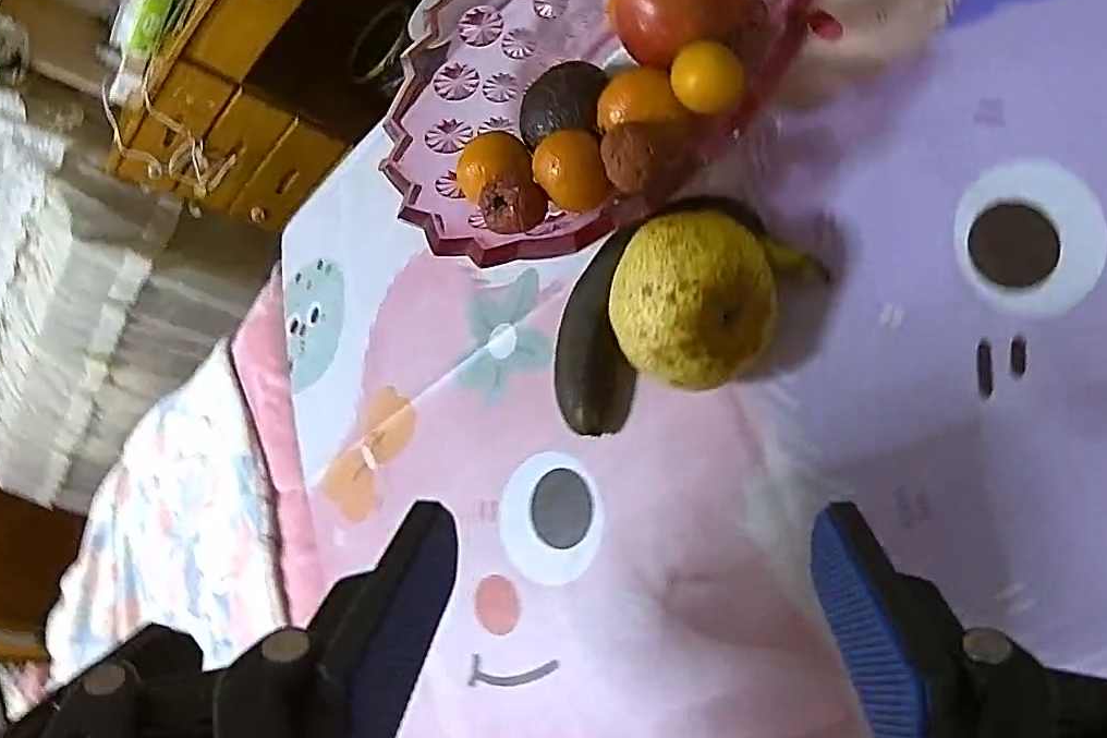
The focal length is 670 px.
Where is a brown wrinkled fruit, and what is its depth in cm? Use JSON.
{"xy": [512, 204], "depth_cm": 29.7}
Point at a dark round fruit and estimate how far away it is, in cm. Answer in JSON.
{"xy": [561, 100], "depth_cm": 31.3}
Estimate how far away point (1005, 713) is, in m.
0.062
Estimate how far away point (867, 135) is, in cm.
28.3
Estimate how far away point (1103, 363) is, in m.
0.209
